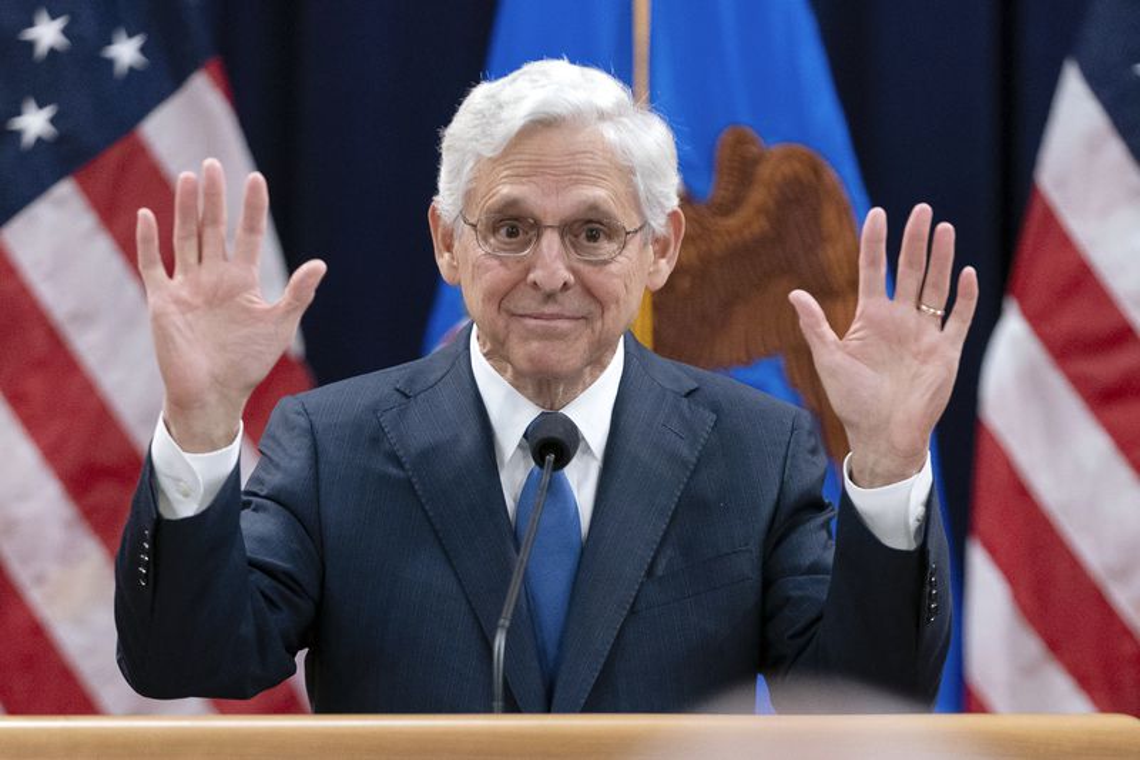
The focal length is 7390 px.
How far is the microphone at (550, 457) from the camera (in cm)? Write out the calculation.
Edges: (571, 424), (491, 708)
Real size parallel to the image plane: about 21.1 cm
Size in pixels = sqrt((571 - 491)^2 + (708 - 424)^2) = 295 px
Depth = focal length * real size / size in pixels = 7390 * 21.1 / 295 = 528.6 cm
